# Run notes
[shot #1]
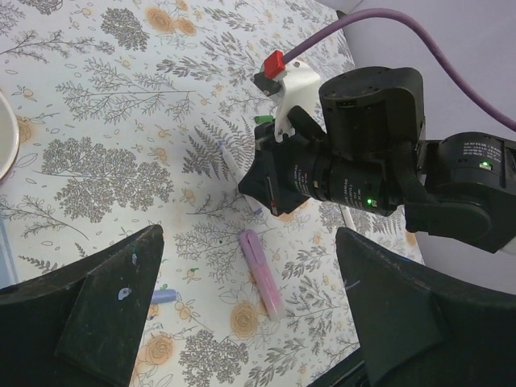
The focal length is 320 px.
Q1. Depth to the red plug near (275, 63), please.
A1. 10.6 inches.

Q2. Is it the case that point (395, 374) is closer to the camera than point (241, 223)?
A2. Yes.

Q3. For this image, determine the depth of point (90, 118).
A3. 13.2 inches.

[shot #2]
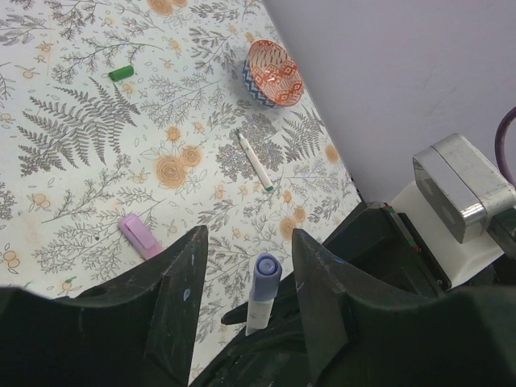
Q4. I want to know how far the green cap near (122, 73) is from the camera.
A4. 15.8 inches.

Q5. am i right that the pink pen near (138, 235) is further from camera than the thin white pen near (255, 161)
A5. No.

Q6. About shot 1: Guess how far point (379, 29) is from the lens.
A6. 29.9 inches.

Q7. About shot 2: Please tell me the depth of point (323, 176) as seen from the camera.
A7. 24.6 inches.

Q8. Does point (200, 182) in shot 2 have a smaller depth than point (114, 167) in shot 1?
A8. No.

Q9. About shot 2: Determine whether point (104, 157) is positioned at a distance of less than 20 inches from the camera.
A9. Yes.

